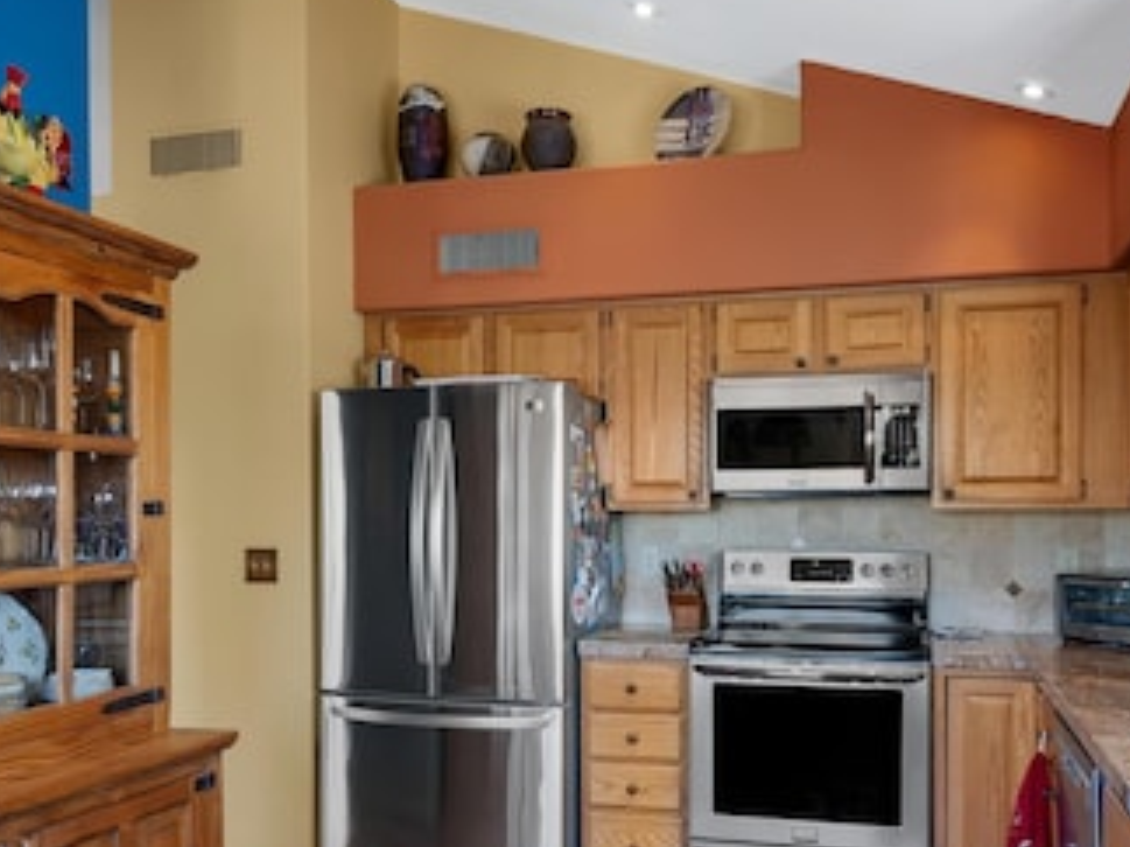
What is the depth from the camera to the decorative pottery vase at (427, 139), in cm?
394.1
